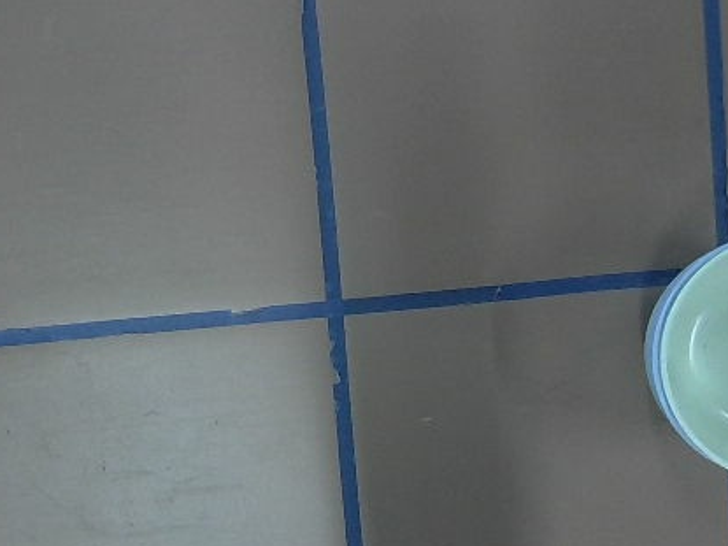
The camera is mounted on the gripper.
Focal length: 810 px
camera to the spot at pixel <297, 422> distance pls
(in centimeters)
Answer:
About 49.7cm
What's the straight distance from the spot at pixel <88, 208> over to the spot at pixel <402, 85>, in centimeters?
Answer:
About 20.4cm
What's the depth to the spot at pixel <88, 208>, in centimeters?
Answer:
About 48.5cm
